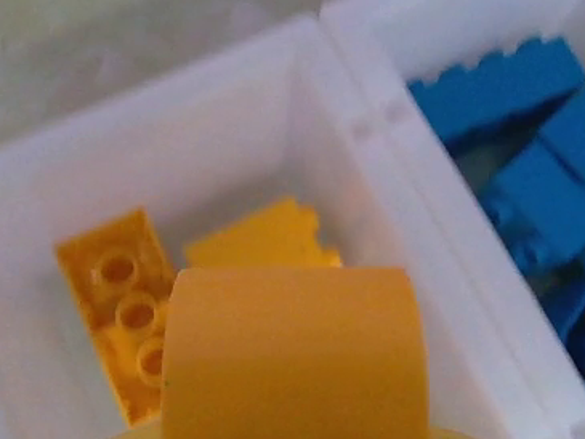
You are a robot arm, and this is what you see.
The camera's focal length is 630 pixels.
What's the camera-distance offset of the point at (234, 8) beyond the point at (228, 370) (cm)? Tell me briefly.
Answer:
by 18.7 cm
